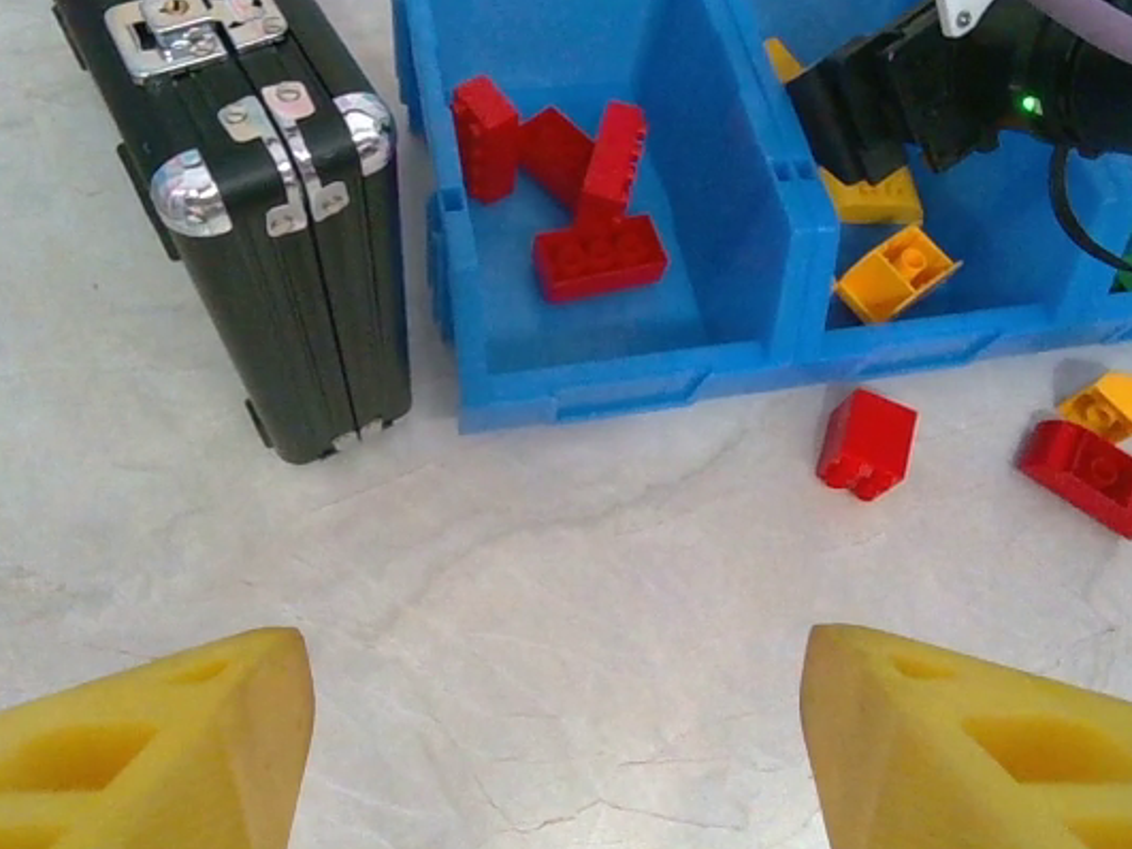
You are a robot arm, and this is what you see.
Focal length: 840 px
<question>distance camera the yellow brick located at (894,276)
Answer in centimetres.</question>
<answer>42.5 cm</answer>
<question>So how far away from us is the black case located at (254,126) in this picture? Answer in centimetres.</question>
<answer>20.9 cm</answer>
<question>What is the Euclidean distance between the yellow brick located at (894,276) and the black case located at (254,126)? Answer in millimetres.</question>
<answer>330 mm</answer>
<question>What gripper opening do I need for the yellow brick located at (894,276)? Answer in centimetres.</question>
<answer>3.2 cm</answer>
